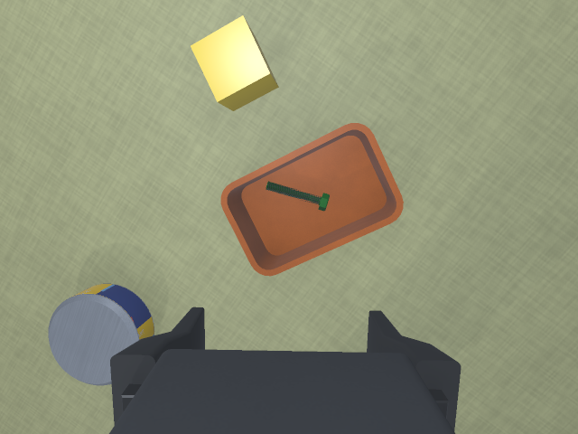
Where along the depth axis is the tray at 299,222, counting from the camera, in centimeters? 29.6
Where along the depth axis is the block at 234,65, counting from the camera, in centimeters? 24.5
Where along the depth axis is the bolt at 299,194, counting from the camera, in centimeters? 28.3
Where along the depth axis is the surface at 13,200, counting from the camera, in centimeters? 32.7
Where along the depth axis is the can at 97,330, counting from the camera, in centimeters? 29.7
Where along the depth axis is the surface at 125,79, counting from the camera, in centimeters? 29.9
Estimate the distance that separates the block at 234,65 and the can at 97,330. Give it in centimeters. 24.4
